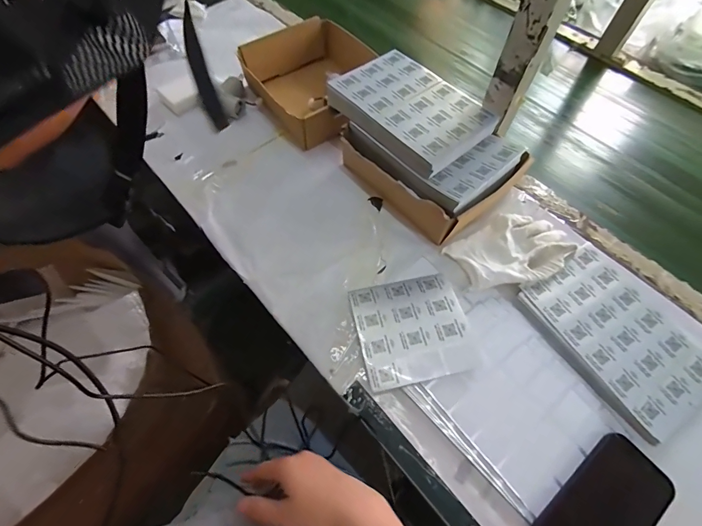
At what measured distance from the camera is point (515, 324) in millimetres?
450

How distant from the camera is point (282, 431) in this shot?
0.583m

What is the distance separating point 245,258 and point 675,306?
55.6 centimetres

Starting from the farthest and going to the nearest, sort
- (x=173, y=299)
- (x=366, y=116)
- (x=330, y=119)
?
1. (x=173, y=299)
2. (x=330, y=119)
3. (x=366, y=116)

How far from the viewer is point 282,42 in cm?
64.0

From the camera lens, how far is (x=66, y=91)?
0.179 m

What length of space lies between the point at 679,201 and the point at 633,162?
0.175m

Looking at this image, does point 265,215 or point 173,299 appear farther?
point 173,299

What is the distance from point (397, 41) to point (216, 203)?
32.28 inches

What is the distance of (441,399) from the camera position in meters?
0.407

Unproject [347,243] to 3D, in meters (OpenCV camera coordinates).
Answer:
(-0.004, -0.027, 0.516)

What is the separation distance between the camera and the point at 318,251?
0.507m

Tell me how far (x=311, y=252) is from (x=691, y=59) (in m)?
0.826

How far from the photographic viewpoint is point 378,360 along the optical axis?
42.4cm

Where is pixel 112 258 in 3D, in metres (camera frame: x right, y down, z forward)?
(-0.527, -0.010, 0.808)

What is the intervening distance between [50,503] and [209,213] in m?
0.484

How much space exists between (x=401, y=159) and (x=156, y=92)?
0.474 meters

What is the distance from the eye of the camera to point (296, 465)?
363mm

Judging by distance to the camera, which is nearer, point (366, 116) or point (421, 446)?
point (421, 446)

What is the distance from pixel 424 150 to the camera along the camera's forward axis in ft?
1.493

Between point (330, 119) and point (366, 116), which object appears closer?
point (366, 116)

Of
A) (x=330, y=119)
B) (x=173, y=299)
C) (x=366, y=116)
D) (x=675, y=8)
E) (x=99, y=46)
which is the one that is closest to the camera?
(x=99, y=46)

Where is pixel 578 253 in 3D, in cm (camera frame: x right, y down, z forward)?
(30.5, -1.2, 49.2)
